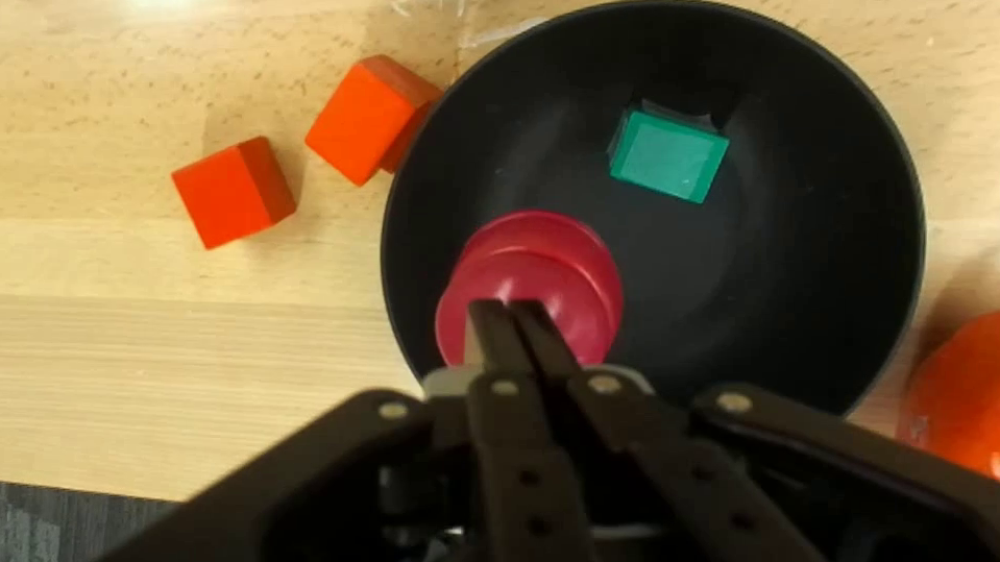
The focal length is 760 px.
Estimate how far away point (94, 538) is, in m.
1.789
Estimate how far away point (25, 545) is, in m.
1.871
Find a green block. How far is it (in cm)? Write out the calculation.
Pixel: (667, 159)
Edges: (614, 140), (716, 172)
Apparent span = √((716 − 614)² + (172 − 140)²) = 107 px
Real span ≈ 3.6 cm
Depth = focal length × real span / apparent span = 760 × 3.6 / 107 = 25.6 cm
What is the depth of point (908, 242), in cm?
23.7
